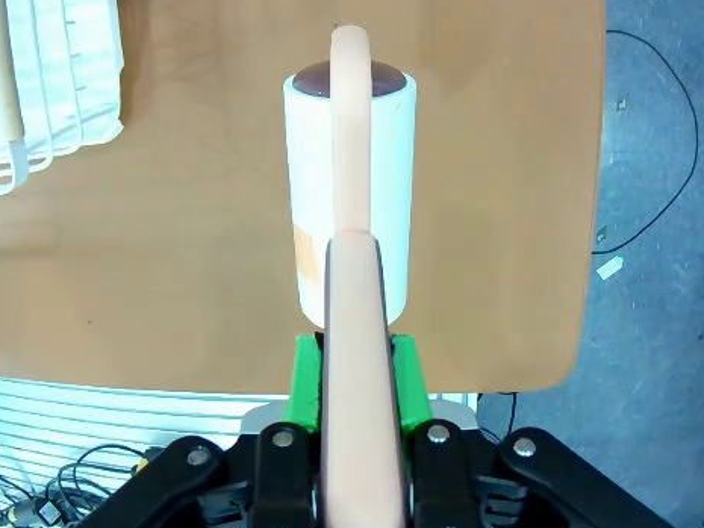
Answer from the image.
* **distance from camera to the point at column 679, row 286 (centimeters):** 135.7
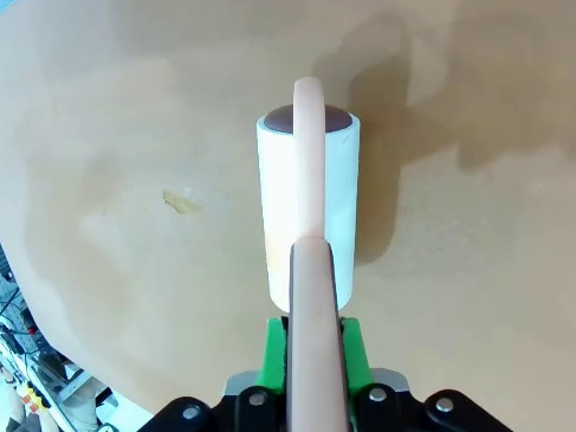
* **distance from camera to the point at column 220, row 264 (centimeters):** 34.4
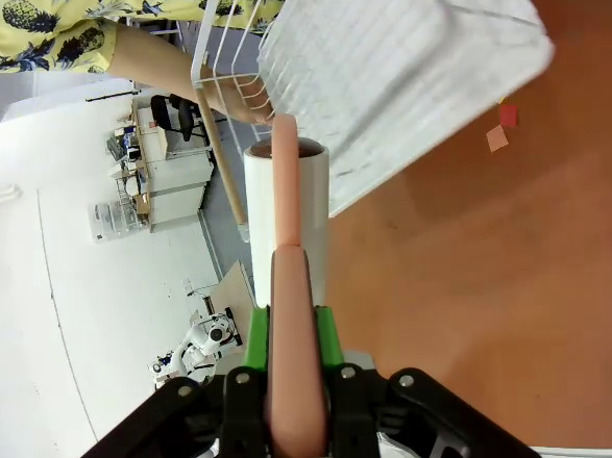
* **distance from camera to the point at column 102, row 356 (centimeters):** 435.8
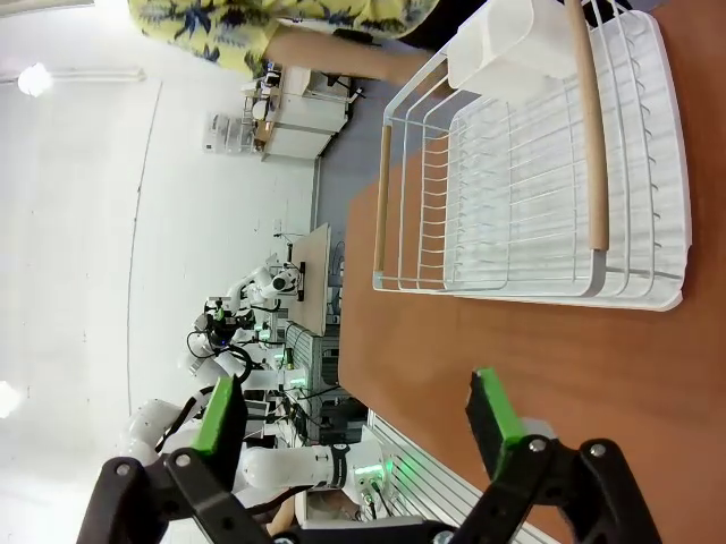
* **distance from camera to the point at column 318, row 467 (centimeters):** 100.6
